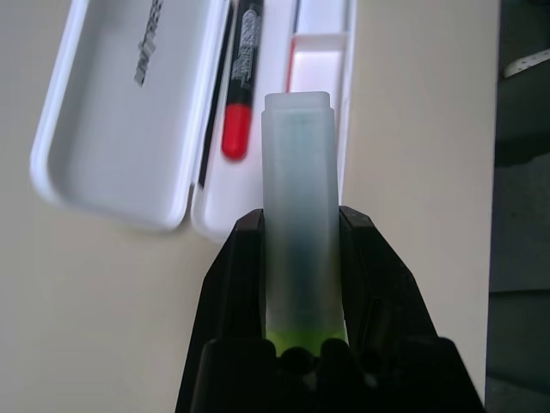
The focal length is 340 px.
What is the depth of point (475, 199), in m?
0.186
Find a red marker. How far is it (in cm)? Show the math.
Pixel: (241, 124)
Edge pixels: (230, 78), (253, 81)
Apparent span = √((253 - 230)² + (81 - 78)²) = 23 px
Actual span ≈ 1.5 cm
Depth = focal length × actual span / apparent span = 340 × 1.5 / 23 = 22.2 cm
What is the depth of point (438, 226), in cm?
18.6
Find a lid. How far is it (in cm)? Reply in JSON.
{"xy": [117, 148], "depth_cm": 16.4}
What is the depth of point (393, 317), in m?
0.070
